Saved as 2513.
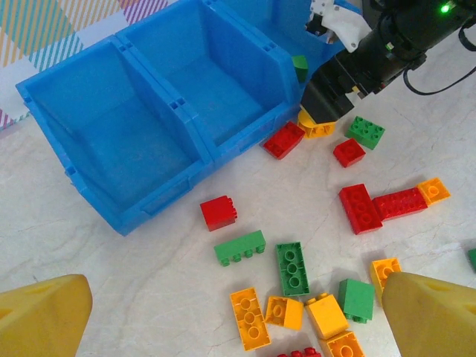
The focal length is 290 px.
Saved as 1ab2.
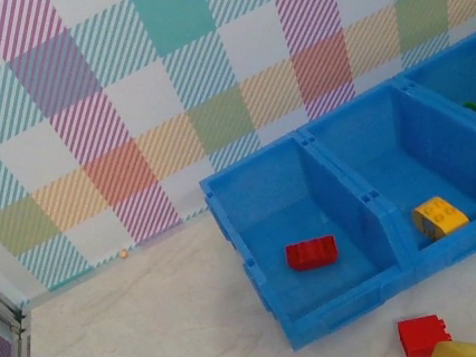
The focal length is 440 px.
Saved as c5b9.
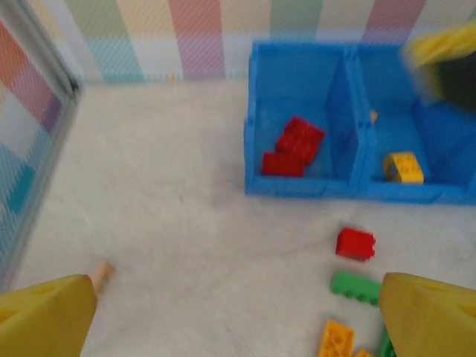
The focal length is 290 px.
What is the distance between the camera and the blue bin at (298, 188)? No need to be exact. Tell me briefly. Around 41 cm.
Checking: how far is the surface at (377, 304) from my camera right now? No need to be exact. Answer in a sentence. Its depth is about 36 cm.
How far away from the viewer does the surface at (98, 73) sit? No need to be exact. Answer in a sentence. The camera is 62 cm from the surface at (98, 73).
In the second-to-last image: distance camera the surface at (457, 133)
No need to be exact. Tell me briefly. Around 54 cm.
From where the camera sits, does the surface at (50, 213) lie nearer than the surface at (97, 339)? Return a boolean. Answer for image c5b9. false
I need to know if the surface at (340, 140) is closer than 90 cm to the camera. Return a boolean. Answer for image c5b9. true
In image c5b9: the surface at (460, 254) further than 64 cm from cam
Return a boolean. false
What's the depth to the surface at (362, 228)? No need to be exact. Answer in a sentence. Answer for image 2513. I'd estimate 38 cm.
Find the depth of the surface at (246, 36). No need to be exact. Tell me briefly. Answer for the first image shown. 41 cm from the camera.
